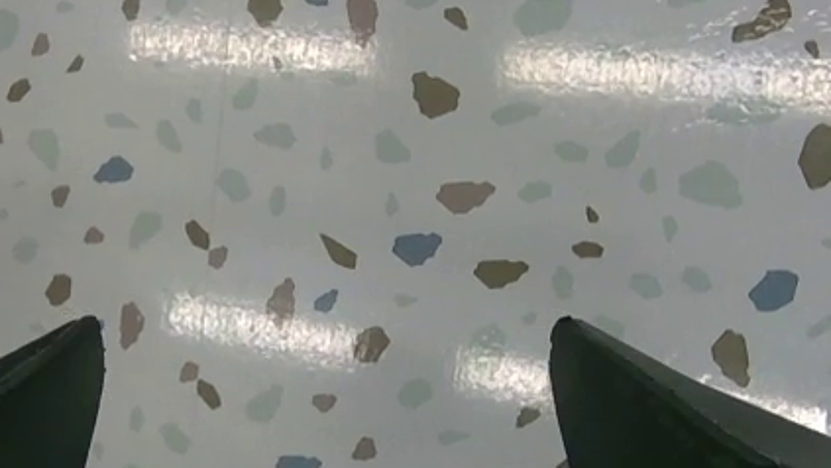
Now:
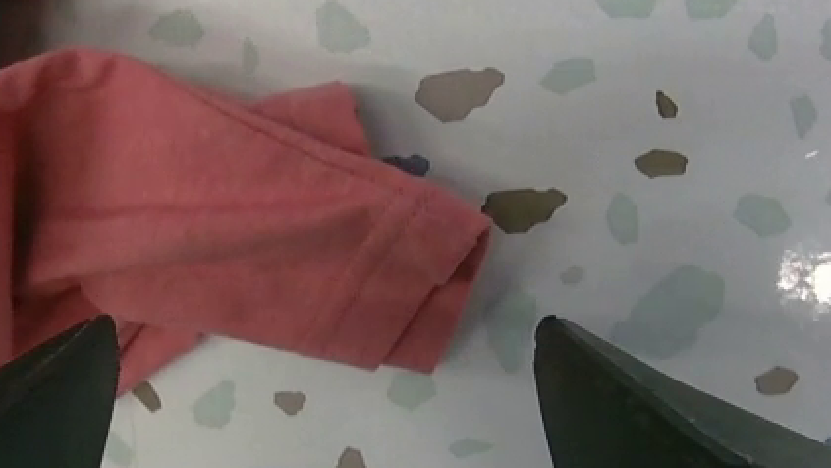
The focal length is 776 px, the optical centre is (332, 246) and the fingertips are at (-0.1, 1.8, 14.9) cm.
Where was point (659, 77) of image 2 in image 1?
[589, 197]
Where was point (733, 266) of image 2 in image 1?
[628, 316]
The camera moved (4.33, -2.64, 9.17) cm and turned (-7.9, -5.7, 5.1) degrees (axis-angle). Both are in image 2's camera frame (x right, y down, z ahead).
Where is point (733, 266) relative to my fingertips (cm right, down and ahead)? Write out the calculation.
Same point in image 1: (628, 316)
Lens distortion: small
Corrected for the turn = (628, 316) rotated by (7.9, 5.7, -5.1) degrees = (721, 178)
Parallax in y = 178 − 266 = -88 px
Pixels from centre = 178 − 246 = -68 px
Depth = (focal length × move down − pixels from centre × move ahead) ÷ parallax = (776 × (-2.64) − (-68) × 9.17) ÷ (-88) = (-2048.64 − (-623.56)) ÷ (-88) = -1425.08 ÷ (-88) = 16.2 cm
Right of the camera = (x − centre x) × depth ÷ focal length = (733 − 332) × 16.2 ÷ 776 = 8.4 cm
Down from the camera = (y − centre y) × depth ÷ focal length = (266 − 246) × 16.2 ÷ 776 = 0.4 cm
From the fingertips = (right, down, depth) − fingertips = (8.4, 0.4, 16.2) − (-0.1, 1.8, 14.9) = (8.5, -1.4, 1.3) cm
Between the fingers? no
